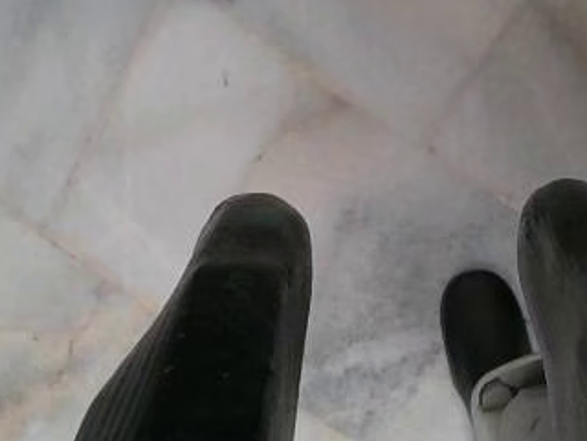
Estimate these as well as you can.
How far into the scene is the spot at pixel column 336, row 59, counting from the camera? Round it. Approx. 66 centimetres.
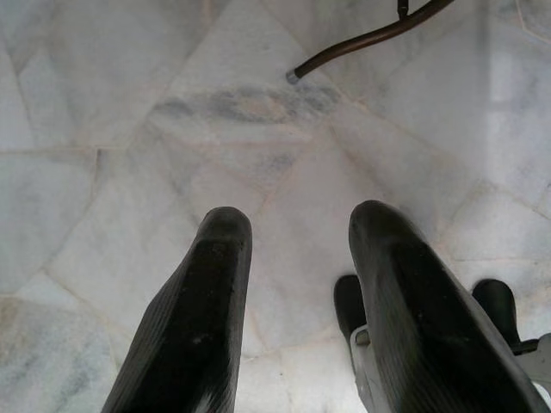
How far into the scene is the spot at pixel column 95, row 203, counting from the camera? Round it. Approx. 75 centimetres.
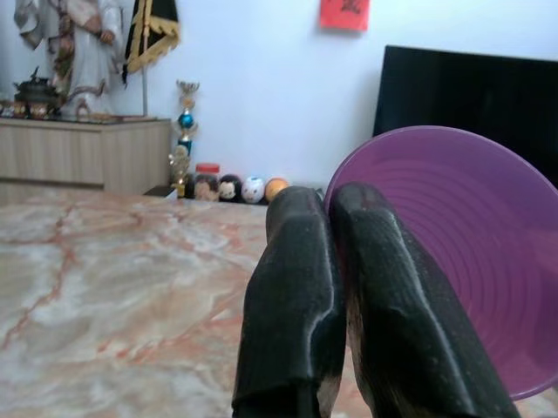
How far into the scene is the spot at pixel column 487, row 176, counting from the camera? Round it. Approx. 11 centimetres.
